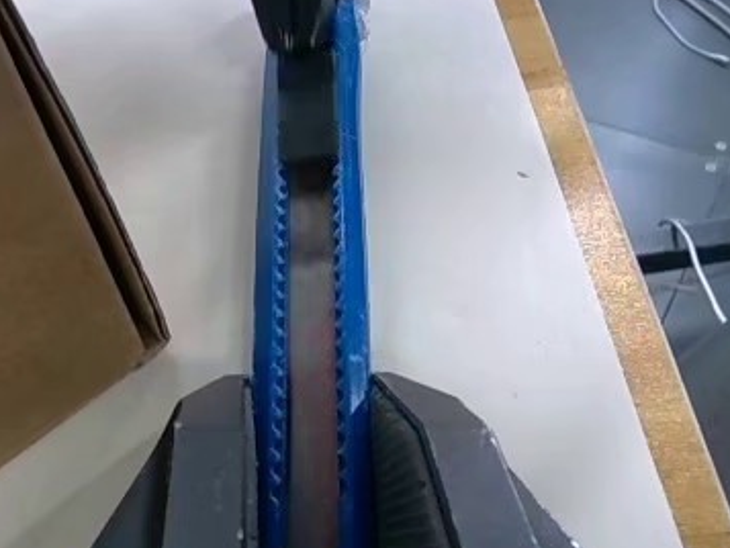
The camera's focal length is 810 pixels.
Which is further into the scene, the spot at [15, 465] or the spot at [60, 195]?
Answer:
spot at [15, 465]
Work out how far the spot at [379, 76] is from the camera's viewpoint. Use cm. Digits only.
Answer:
15.3
Depth check: is the slim dark-blue pen-shaped cutter @ [309, 369] in front of the spot at [213, 201] from the camera's point of view? (yes/no)
Answer:
Yes.
Depth estimate for the spot at [628, 512], please. Use cm. Digits only.
Answer:
10.2
Which has the lower depth value, the spot at [213, 256] or the spot at [129, 48]?
Answer:
spot at [213, 256]
how far is it the slim dark-blue pen-shaped cutter @ [309, 369] to the spot at [60, 195]
Use cm. Digits only.
Answer:
3.8
